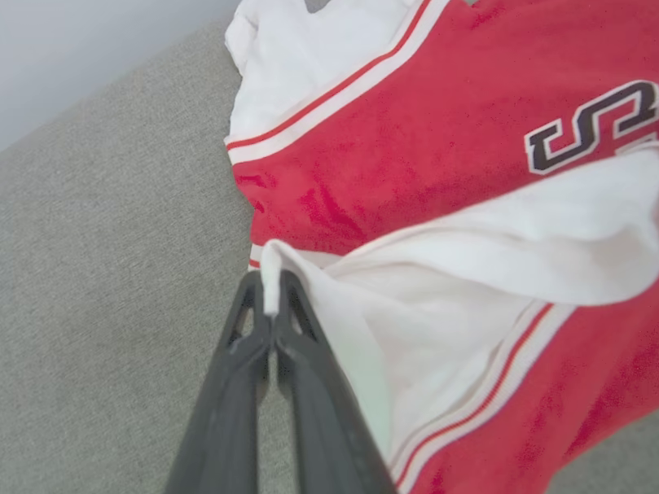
[request] From this vantage point, how far off is the spot at <142, 264> (millimetres)? Reply in plain English.
[reply] About 246 mm.
[request] Straight-line distance, the spot at <23, 479> to the spot at <573, 128> (millimetres)? Reply in plain English.
[reply] About 375 mm, straight-line.
[request] Is the spot at <23, 479> in front of the spot at <46, 273>, as seen from the camera? Yes or no?
[reply] Yes.
